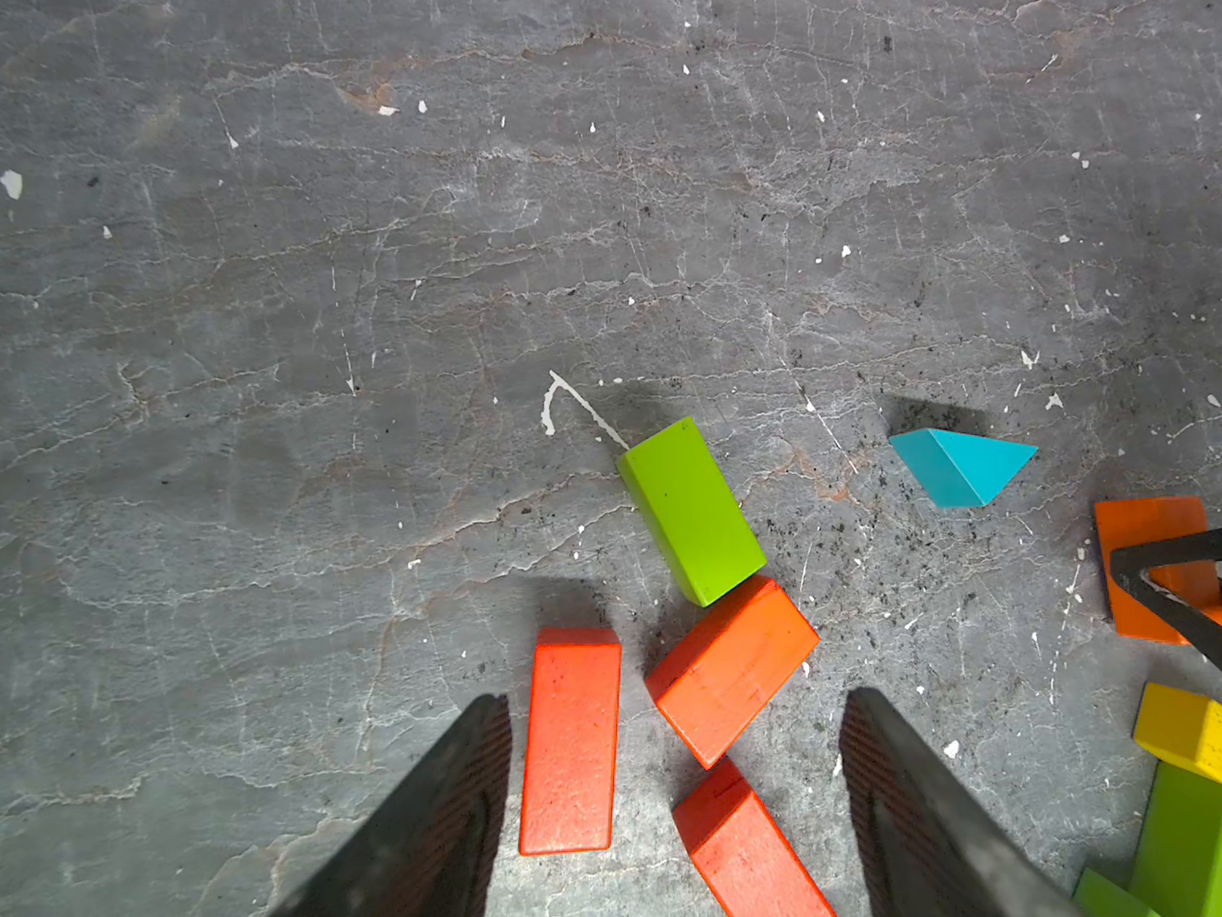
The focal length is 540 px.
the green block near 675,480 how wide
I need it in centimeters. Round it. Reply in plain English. Measured across, the green block near 675,480 comes to 3 cm.
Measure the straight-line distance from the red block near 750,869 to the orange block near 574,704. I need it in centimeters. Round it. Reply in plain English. As the crow flies, the red block near 750,869 to the orange block near 574,704 is 8 cm.
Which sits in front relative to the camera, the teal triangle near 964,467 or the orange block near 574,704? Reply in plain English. Of the teal triangle near 964,467 and the orange block near 574,704, the lower depth value goes to the orange block.
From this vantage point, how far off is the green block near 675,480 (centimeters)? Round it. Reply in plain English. Seen from the camera, the green block near 675,480 lies at a depth of 20 cm.
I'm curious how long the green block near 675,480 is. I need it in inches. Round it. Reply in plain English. Along its longest axis, the green block near 675,480 measures 2 in.
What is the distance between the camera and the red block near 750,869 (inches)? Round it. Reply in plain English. Looking through the camera, the red block near 750,869 is about 7 in away.
